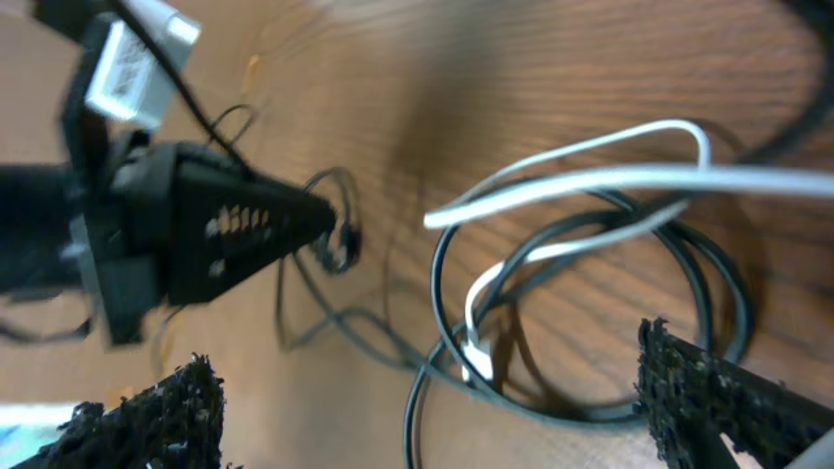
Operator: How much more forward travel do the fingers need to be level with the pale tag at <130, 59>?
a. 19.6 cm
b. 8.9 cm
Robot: b
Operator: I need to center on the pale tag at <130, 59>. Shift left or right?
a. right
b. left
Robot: b
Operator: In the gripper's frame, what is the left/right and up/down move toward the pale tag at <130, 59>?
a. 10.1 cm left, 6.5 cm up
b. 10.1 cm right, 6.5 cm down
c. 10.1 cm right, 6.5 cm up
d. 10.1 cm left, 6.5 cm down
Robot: a
